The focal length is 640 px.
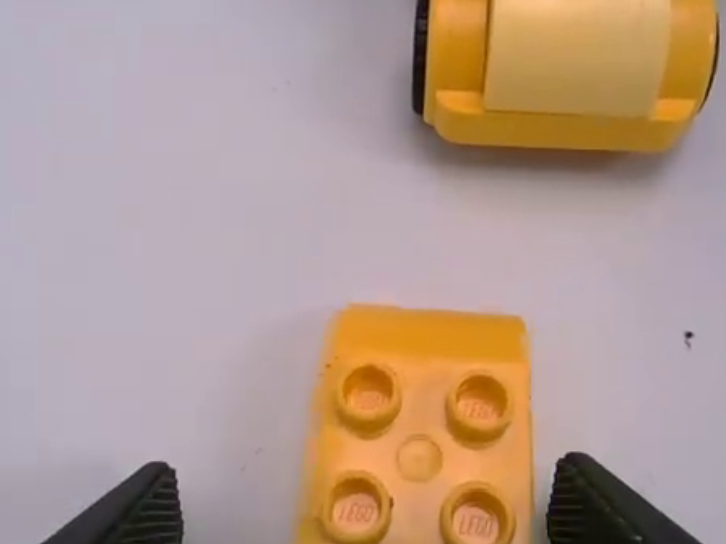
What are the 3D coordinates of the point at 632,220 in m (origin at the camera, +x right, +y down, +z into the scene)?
(0.057, -0.011, 0.134)

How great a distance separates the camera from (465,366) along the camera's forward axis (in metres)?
0.095

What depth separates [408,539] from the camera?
84 mm

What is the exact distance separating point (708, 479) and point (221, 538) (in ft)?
0.270

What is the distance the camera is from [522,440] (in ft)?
0.295

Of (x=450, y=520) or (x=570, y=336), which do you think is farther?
(x=570, y=336)

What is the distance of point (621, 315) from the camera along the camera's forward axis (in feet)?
0.403

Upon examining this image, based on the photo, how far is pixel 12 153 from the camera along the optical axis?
15.5 centimetres

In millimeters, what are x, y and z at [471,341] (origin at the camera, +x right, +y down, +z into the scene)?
(17, 11, 97)

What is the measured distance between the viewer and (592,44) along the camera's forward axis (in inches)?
4.54

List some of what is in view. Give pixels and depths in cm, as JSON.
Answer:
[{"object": "block", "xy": [419, 474], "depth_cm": 8.8}]

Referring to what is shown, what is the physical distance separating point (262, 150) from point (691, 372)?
0.336 ft

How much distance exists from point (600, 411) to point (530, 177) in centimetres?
5.4

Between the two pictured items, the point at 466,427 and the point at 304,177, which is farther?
the point at 304,177

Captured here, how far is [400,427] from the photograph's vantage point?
9.2 cm

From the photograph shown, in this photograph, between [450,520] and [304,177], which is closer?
[450,520]

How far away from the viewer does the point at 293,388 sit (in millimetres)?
119

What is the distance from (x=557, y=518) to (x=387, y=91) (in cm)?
10.7
